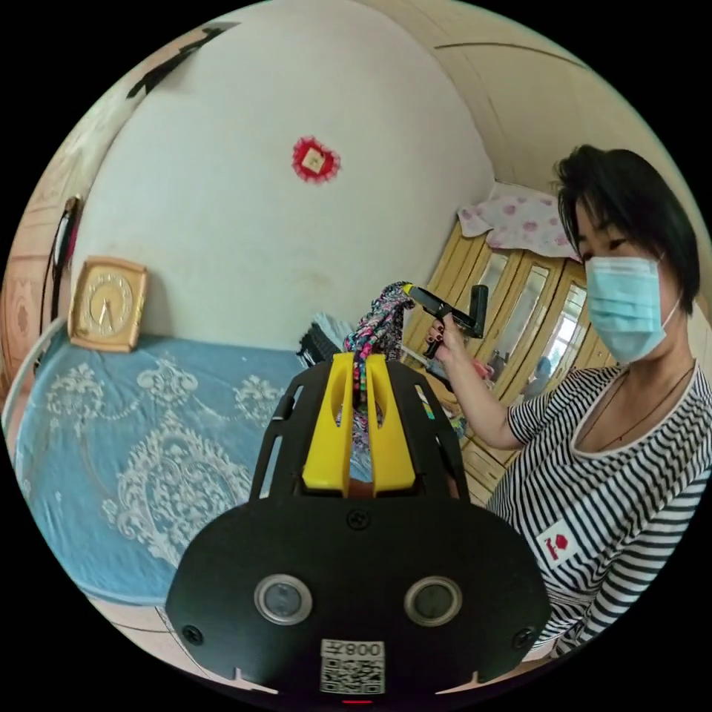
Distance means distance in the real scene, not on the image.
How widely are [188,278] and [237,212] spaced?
38.8 cm

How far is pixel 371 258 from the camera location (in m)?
1.431

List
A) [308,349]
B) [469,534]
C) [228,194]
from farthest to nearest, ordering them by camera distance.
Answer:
[308,349] → [228,194] → [469,534]

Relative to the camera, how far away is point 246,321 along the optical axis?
42.16 inches

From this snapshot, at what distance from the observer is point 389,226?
1.363m

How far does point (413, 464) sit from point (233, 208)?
1153 mm

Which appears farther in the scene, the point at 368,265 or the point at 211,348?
the point at 368,265

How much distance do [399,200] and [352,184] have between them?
1.504ft

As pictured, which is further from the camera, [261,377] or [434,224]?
[434,224]

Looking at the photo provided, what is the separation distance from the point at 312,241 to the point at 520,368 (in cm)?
182.8

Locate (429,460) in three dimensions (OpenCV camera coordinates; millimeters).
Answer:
(25, 35, 67)

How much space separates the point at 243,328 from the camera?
1.079 metres

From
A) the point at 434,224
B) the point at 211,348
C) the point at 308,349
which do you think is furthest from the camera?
the point at 434,224

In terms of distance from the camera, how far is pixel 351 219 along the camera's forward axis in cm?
114.4

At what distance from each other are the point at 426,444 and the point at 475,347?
6.292ft

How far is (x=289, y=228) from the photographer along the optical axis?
37.25 inches

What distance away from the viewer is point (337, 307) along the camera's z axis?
146.0 centimetres

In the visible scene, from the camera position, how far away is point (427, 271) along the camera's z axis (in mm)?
1978

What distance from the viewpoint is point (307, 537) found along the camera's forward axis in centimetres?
4.2

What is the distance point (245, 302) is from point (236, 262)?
0.742ft

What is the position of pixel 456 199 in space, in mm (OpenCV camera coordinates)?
(1033, -1691, 1645)

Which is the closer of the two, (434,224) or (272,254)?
(272,254)

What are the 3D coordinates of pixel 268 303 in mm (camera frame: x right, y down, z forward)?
(-511, -332, 1110)
